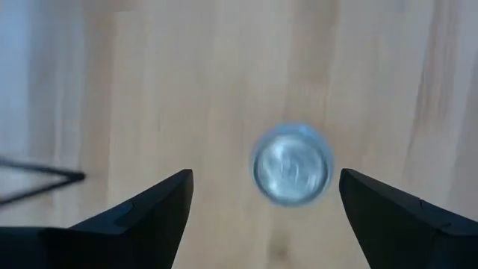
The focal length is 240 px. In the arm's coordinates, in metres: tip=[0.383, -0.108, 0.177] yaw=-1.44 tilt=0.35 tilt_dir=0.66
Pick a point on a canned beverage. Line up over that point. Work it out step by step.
Canned beverage: at (293, 157)
Going straight down, the gripper lands at: (278, 145)
Error right in the image ≈ 0.018 m
Error up in the image ≈ -0.015 m
Image right, in the arm's axes = (cos(yaw), sin(yaw)) = (cos(-1.44), sin(-1.44)) = (0.130, -0.991)
Image up, in the arm's axes = (-sin(yaw), cos(yaw)) = (0.991, 0.130)
Move = error right × image right + error up × image up = 0.018 × (0.130, -0.991) + (-0.015) × (0.991, 0.130) = (-0.013, -0.020) m
Target = tip + move = (0.383, -0.108) + (-0.013, -0.020) = (0.370, -0.128) m
Length of the move = √((-0.013)² + (-0.020)²) = 0.024 m
Already lined up (within 0.02 m)? 0.024 ≥ 0.02, so no
